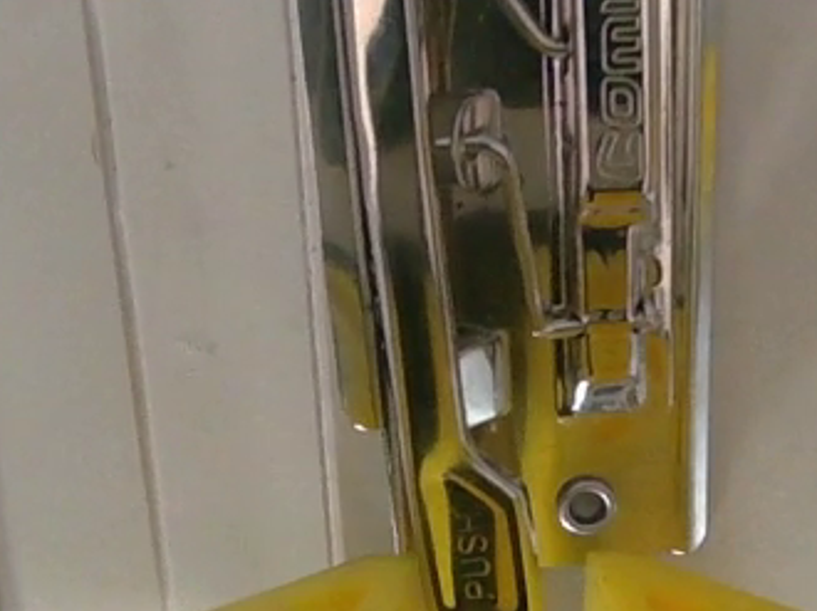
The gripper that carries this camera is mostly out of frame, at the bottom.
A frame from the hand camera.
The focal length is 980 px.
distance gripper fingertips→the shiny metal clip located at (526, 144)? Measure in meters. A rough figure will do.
The gap from the gripper tips to the shiny metal clip located at (526, 144) is around 0.04 m.

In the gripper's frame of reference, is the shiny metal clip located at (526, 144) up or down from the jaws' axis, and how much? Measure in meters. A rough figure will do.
The up/down offset of the shiny metal clip located at (526, 144) from the tool axis, in the gripper frame, is 0.04 m up.

